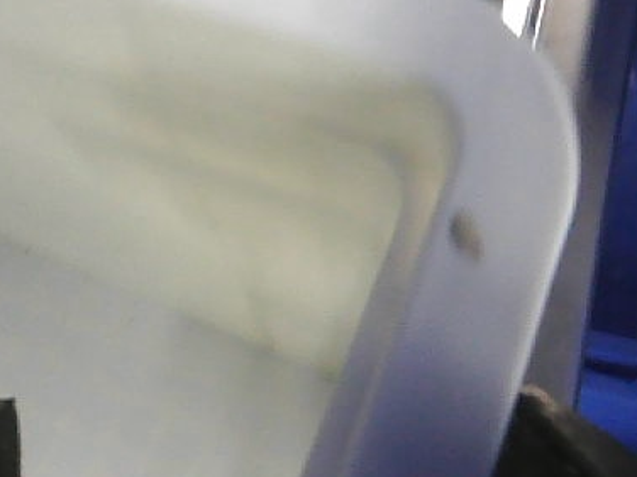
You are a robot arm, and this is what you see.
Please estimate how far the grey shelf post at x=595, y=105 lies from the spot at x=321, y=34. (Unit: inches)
about 9.6 in
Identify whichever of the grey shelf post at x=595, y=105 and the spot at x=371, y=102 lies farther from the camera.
the grey shelf post at x=595, y=105
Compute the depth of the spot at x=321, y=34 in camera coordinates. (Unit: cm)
about 11.4 cm
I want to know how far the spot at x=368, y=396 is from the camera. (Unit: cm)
about 9.6 cm
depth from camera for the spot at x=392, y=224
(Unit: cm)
about 14.3 cm
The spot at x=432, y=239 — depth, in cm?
about 10.2 cm
